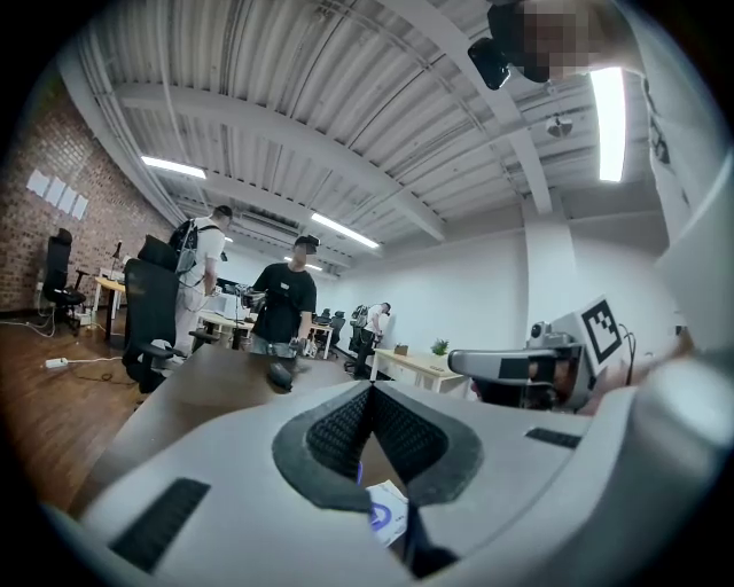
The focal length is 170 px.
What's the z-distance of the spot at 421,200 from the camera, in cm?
231.2 cm.

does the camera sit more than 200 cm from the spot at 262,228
yes

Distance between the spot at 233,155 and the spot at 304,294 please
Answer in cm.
~265.0 cm

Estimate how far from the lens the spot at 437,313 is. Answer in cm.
260.1 cm from the camera.

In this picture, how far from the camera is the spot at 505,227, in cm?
I'd say 189.8 cm.

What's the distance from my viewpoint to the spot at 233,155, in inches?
It's 69.7 in away.

